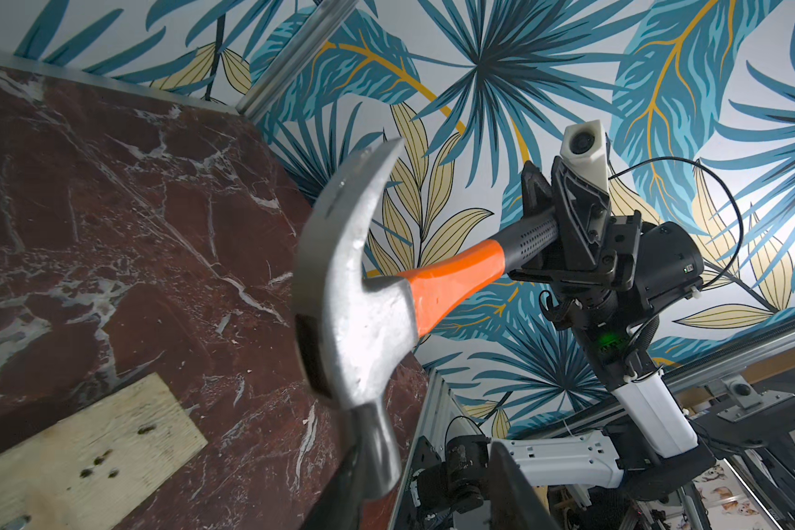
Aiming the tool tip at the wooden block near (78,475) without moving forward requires 24.4 cm left and 12.7 cm down.
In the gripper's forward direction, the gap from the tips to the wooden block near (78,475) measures 7.5 cm.
